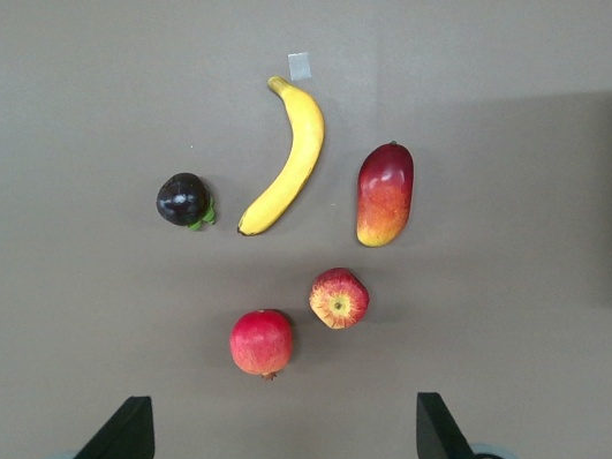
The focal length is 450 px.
How far to go forward till I'm level with the banana? Reply in plain English.
=> About 36.4 centimeters, forward only.
What two moves in the plane at right angles to the fingers would put the TCP in line with the banana? Reply in plain English.
=> I'd say 4.6 centimeters to the left and 6.3 centimeters up.
How much reach is still needed along the approach axis to get level with the apple located at (339, 296)? Reply in plain English.
=> 34.8 centimeters along the approach axis.
Is the apple located at (339, 296) left or right of the gripper, and by how much? Reply in plain English.
=> Approximately 3.7 centimeters to the right.
